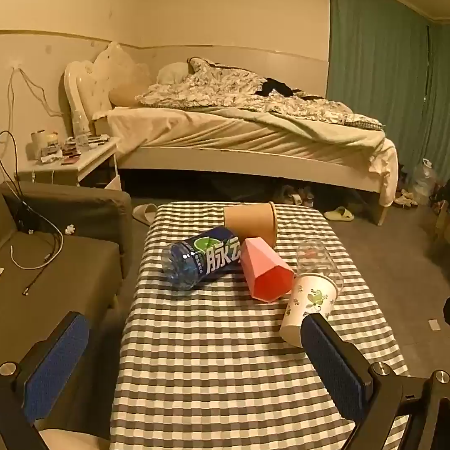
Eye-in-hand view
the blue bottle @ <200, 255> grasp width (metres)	0.06
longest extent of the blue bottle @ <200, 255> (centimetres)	12
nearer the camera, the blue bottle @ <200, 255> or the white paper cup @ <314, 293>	white paper cup
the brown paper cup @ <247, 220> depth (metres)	0.42
